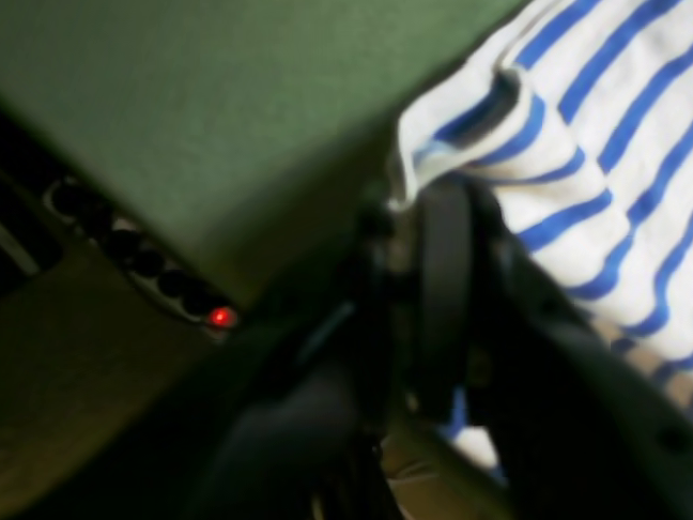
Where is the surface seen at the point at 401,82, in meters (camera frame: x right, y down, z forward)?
(0.016, -0.051, 0.166)

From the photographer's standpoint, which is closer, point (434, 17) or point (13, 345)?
point (434, 17)

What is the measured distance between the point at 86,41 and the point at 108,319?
81.8 cm

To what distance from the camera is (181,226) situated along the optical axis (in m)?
0.165

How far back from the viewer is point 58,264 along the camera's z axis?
34.60 inches

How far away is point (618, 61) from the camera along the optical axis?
0.164 m

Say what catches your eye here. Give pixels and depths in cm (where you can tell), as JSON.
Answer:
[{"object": "black power strip", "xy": [144, 261]}, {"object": "pale grey-green cloth-covered bench", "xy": [169, 12], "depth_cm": 15.3}]

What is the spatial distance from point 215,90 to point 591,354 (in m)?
0.123

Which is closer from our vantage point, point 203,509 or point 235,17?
point 203,509

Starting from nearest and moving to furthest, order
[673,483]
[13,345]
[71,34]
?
[673,483] → [71,34] → [13,345]

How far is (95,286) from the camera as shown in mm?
895

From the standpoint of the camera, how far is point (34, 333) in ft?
2.945

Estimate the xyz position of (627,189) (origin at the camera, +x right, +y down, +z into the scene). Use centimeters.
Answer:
(8.2, -2.1, 16.2)

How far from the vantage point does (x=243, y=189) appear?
0.166 m

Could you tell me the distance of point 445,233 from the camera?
0.322 ft

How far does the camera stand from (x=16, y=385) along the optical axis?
0.909 m

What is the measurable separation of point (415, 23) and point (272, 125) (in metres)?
0.050

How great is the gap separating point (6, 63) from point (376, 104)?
92 millimetres
